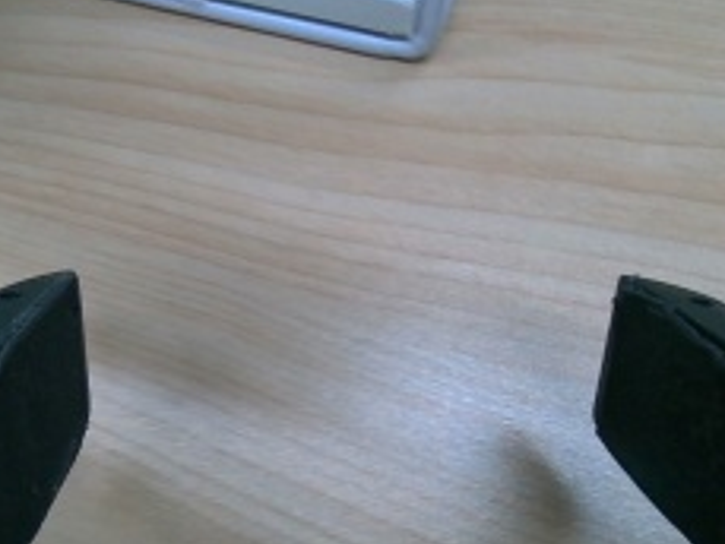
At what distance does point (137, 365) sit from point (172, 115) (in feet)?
0.195

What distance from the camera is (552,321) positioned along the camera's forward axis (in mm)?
131

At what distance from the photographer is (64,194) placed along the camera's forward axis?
0.135 meters

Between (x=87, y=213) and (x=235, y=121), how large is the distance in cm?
3.8

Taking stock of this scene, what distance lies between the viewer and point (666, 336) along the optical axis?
3.34 inches

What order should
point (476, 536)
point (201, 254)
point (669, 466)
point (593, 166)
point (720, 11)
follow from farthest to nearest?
1. point (720, 11)
2. point (593, 166)
3. point (201, 254)
4. point (476, 536)
5. point (669, 466)

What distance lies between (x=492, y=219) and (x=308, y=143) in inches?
1.63

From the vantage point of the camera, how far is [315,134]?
5.87 inches

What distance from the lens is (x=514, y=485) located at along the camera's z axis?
0.374ft

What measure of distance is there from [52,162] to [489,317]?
3.71 inches

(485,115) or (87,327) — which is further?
(485,115)

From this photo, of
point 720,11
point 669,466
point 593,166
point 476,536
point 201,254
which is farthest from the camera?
point 720,11

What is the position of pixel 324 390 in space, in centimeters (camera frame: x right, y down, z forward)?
(-0.7, 2.1, 11.9)

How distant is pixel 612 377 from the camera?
0.095 meters

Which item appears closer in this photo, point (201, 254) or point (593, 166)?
point (201, 254)

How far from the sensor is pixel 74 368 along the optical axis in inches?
3.33

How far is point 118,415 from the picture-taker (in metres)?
0.113

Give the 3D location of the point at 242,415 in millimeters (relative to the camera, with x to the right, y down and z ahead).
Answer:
(-21, 25, 115)

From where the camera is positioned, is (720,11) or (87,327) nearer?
(87,327)

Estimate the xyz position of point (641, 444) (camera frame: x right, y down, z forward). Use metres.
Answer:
(0.034, 0.022, 0.089)

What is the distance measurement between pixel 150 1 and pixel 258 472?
0.383ft

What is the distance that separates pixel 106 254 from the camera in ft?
0.423
